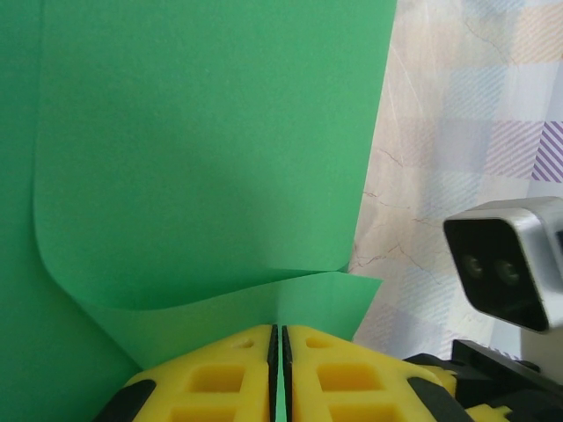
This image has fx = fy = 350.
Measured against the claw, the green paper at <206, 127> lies left.
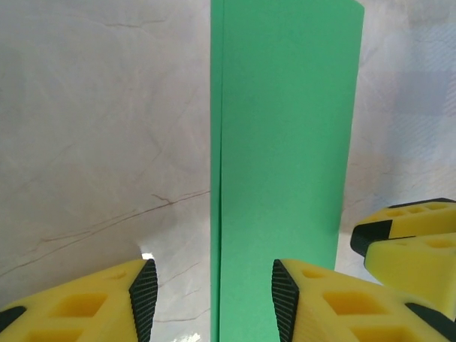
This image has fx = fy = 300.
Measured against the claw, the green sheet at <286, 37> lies right.
